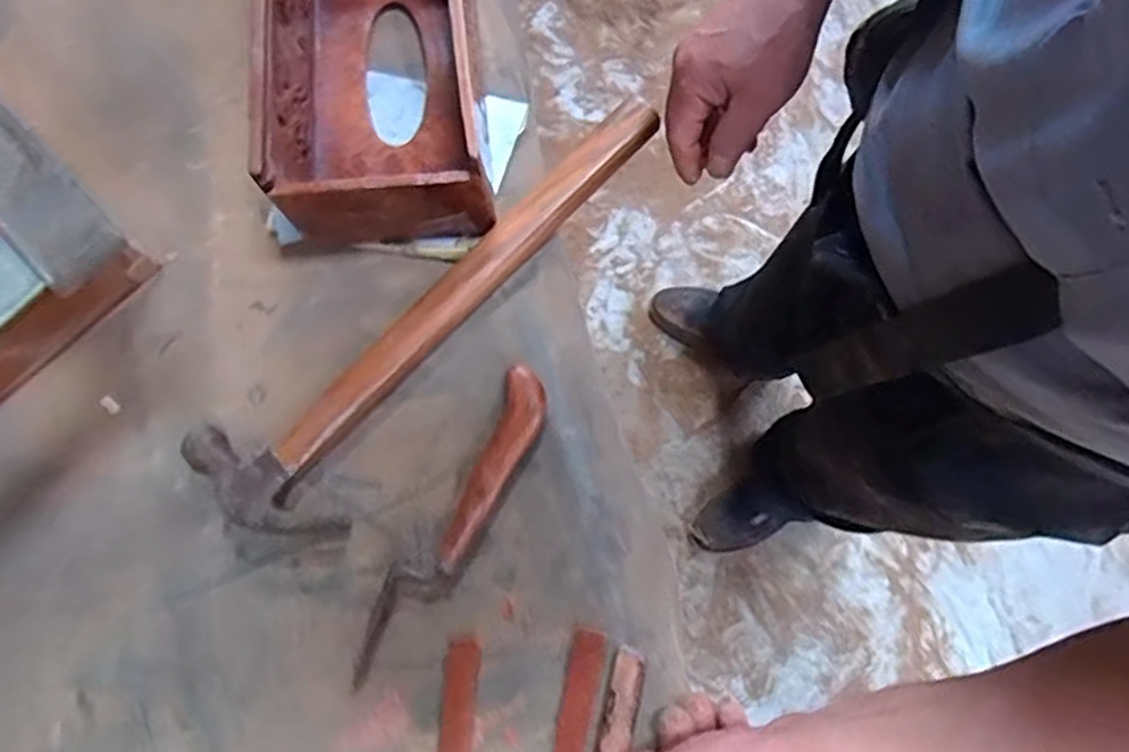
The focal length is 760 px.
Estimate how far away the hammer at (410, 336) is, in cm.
48.3
